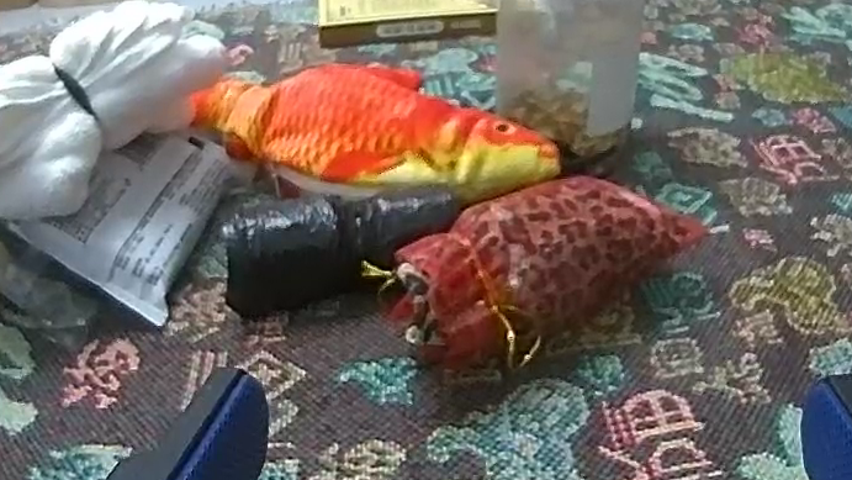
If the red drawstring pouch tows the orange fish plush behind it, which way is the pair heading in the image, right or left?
right
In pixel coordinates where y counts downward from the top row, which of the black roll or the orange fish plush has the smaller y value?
the orange fish plush
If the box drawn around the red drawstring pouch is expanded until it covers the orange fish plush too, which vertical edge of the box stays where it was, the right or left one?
right
